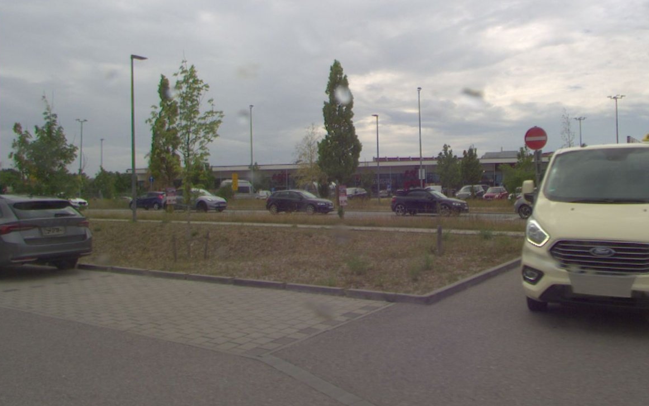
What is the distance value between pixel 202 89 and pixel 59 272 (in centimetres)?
766

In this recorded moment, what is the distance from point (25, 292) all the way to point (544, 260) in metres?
7.55

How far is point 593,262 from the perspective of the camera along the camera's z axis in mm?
5234

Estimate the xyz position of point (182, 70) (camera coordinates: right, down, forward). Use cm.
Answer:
(-416, -379, 1669)

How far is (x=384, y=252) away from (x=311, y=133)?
38.2 m

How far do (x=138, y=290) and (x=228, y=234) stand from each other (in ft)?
37.3

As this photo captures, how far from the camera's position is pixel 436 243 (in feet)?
45.0

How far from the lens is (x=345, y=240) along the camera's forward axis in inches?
638

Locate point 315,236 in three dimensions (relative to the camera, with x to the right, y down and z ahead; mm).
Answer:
(-250, 1026, 17595)

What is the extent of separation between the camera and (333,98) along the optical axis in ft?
77.8

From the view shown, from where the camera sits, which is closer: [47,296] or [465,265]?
[47,296]

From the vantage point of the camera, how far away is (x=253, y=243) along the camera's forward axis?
18876 mm

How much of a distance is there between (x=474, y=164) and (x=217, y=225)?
30.9m

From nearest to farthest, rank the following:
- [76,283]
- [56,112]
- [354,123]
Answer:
[76,283] → [56,112] → [354,123]

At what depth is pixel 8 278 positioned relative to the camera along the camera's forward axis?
1041 centimetres

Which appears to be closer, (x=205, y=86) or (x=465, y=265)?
(x=465, y=265)

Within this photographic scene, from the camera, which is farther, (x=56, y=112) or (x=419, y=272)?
(x=56, y=112)

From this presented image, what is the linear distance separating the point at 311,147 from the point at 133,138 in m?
26.1

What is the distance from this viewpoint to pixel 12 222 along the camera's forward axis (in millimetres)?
10081

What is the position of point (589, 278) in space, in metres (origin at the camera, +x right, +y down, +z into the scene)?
(2.64, 0.73, 5.24)

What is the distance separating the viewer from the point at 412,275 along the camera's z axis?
29.8ft

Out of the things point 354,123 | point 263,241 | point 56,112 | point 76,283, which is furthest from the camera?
point 354,123

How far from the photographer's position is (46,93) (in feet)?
66.9
